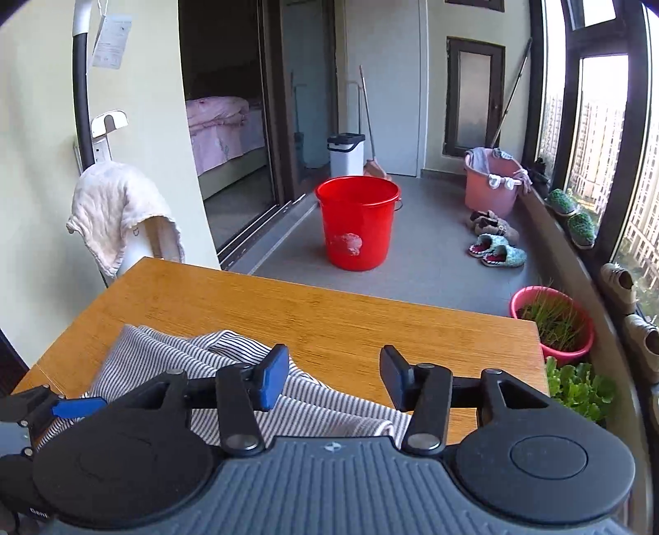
Of the spot at [174, 325] and the pink basin at [487, 197], which sits deeper in the scene? Format: JSON
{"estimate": "pink basin at [487, 197]"}
Give a pixel on the table, and its distance along the optical axis in centimeters. Format: JSON
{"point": [330, 317], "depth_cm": 33.4}
Point to a red bucket. Format: JSON
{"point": [356, 222]}
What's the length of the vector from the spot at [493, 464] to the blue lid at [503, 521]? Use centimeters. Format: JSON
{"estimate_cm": null}
Is it the case that the spot at [484, 290] is closer to the camera than the pink plant pot? Format: JSON
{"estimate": false}
